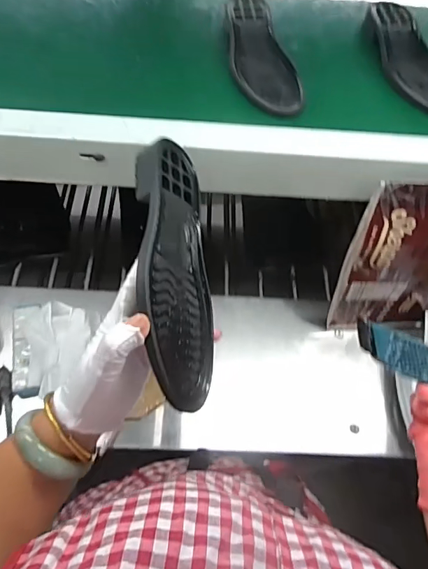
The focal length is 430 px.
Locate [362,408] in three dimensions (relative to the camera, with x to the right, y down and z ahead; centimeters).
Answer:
(22.8, 18.4, 69.5)

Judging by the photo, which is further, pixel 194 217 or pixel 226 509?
pixel 194 217

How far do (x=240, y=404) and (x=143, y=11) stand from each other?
61.8cm

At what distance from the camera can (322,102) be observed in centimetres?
54.5

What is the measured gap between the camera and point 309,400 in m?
0.719

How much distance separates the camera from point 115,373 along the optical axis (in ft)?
1.056

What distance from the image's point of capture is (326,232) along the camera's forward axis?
833mm

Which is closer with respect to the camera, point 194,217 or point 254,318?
point 194,217

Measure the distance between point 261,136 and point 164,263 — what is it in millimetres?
227

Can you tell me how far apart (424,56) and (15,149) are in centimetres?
54.7

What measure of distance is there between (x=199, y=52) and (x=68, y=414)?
0.498m

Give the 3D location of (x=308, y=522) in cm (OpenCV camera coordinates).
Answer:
(7.1, 17.8, 35.7)

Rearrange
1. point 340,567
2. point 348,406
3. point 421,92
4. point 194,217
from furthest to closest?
point 348,406 → point 421,92 → point 194,217 → point 340,567

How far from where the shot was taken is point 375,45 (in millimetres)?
566

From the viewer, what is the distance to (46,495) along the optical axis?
1.210 feet

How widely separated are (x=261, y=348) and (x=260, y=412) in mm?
99

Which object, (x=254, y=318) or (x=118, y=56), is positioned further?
(x=254, y=318)

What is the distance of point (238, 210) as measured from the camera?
0.746 m

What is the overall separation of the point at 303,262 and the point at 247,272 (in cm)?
11.2

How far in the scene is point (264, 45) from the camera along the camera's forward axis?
54.3 centimetres

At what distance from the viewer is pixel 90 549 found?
285 millimetres

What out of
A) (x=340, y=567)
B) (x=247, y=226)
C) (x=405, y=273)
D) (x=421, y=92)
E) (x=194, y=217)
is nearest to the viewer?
(x=340, y=567)

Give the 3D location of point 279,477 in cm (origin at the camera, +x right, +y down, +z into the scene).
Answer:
(7.9, 22.8, 55.8)
